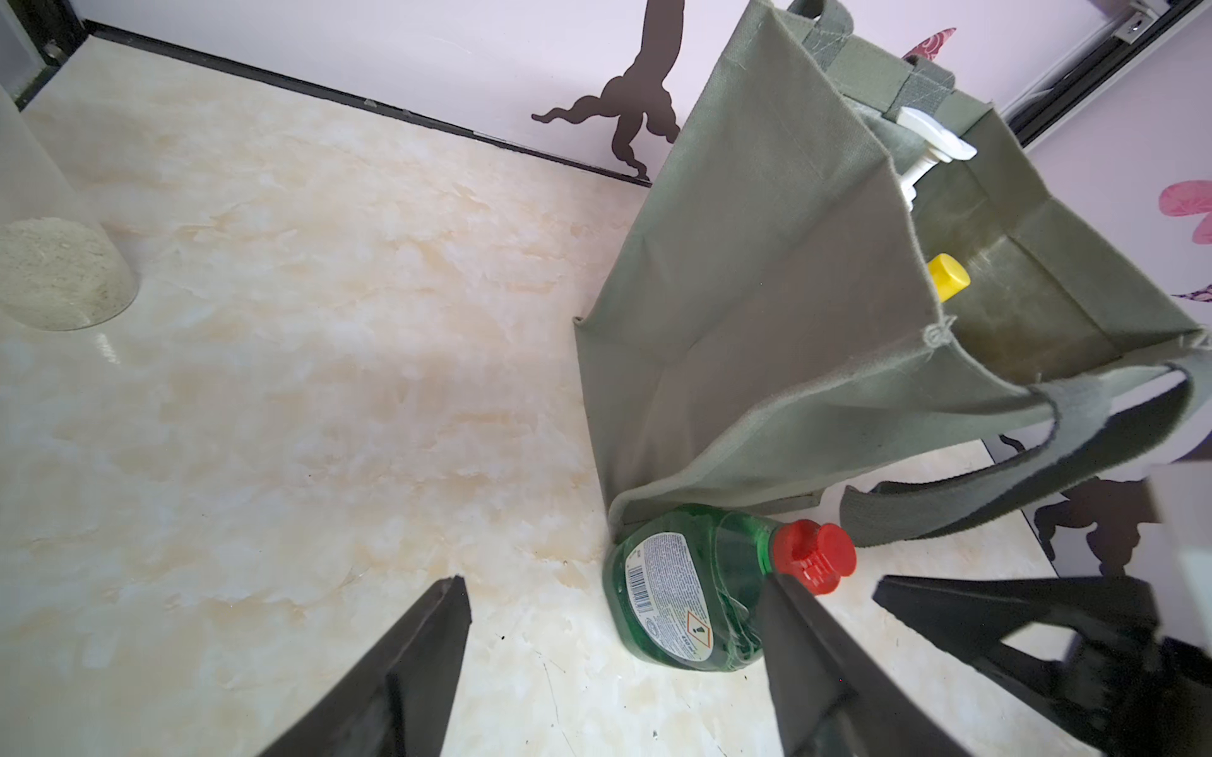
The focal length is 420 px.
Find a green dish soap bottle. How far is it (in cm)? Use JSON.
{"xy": [683, 574], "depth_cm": 24.5}
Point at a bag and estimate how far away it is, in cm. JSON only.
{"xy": [772, 224], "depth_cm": 22.8}
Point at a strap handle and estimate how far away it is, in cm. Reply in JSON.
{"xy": [1083, 416], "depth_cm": 13.9}
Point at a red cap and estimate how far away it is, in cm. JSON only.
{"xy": [814, 556], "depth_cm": 18.0}
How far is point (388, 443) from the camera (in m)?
0.324
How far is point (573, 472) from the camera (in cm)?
37.0
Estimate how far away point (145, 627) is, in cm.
23.3
